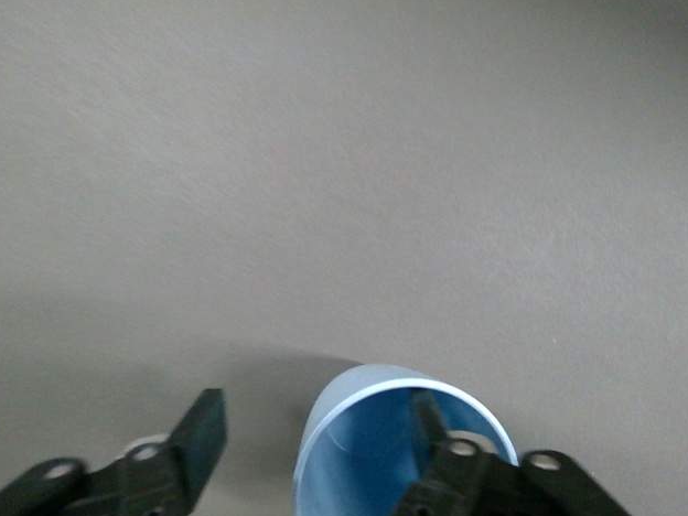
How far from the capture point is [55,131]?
243 millimetres

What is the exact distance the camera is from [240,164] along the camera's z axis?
25.1cm

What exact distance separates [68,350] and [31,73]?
15.9 centimetres

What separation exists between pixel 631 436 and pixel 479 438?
0.206m

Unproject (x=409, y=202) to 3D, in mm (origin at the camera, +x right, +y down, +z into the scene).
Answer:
(39, -33, 258)

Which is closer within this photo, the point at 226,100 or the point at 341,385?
the point at 341,385

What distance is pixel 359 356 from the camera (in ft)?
0.825

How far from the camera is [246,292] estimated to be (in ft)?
0.814

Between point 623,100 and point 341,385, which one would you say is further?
point 623,100

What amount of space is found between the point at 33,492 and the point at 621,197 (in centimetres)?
31.4

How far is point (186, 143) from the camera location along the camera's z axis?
249 millimetres

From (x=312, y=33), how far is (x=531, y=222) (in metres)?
0.176

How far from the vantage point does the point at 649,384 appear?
264mm

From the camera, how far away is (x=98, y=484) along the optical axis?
0.354 ft

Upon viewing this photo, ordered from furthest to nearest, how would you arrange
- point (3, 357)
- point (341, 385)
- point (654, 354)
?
point (654, 354) → point (3, 357) → point (341, 385)

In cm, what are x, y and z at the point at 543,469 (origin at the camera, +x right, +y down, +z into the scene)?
(4.8, 5.0, 10.1)

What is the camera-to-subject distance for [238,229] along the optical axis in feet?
0.818

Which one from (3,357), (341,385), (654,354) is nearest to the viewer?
(341,385)

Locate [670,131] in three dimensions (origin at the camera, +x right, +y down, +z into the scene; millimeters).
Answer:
(210, -81, 273)

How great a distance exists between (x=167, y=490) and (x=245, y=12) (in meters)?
0.256

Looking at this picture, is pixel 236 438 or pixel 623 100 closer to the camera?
pixel 236 438

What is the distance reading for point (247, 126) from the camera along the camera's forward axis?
25.2cm

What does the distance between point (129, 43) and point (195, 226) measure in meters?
0.114
